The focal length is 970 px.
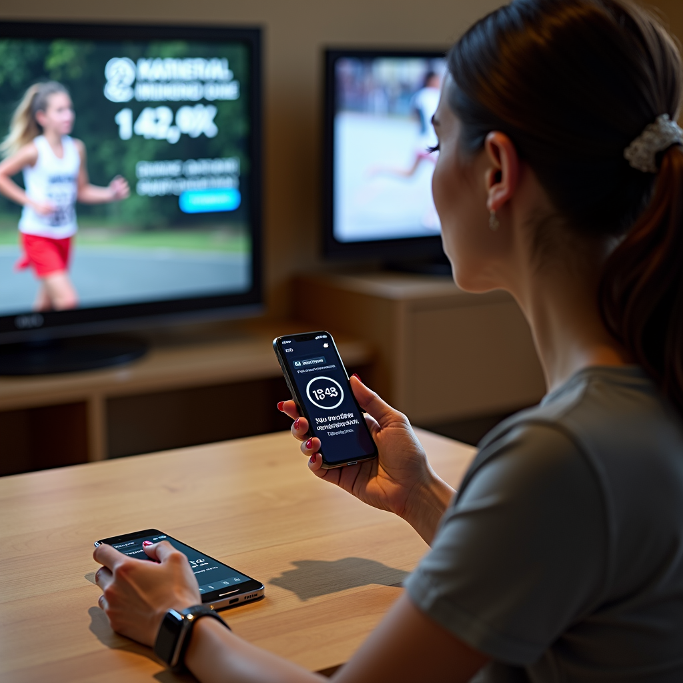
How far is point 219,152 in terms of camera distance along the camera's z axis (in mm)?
2900

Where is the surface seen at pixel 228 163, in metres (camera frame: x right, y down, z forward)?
(-0.34, -0.54, 2.92)

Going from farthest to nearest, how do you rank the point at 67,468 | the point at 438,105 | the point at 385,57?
1. the point at 385,57
2. the point at 67,468
3. the point at 438,105

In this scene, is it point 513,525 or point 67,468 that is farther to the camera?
point 67,468

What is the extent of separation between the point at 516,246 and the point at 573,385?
156mm

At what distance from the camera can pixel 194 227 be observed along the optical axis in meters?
2.89

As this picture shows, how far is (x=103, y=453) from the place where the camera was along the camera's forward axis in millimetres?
2637

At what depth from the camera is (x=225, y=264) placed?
299 centimetres

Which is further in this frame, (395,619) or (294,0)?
(294,0)

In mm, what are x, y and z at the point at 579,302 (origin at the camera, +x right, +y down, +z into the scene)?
(210, -34, 851)

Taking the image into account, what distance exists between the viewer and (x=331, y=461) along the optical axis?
119cm

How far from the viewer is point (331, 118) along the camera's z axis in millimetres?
3027

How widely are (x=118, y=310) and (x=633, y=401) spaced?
221 cm

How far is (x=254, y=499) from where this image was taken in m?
1.35

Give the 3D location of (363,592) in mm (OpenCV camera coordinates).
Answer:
(25, 281, 1079)

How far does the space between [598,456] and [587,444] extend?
1 centimetres

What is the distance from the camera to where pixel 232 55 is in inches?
113

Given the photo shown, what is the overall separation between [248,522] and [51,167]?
1.65 m

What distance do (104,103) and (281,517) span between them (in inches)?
68.3

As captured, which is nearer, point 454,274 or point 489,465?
point 489,465

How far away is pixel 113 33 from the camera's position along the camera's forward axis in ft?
8.61

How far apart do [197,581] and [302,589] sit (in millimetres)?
117

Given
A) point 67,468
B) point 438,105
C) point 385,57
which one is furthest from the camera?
point 385,57
